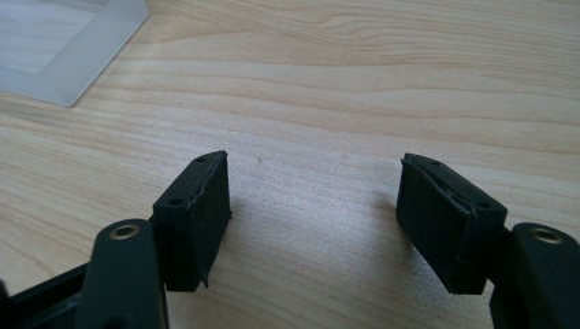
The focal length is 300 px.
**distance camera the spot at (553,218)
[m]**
Approximately 0.108 metres.

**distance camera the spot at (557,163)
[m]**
Approximately 0.119 metres.

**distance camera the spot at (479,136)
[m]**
Approximately 0.125 metres.

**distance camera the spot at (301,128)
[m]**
Approximately 0.126 metres.

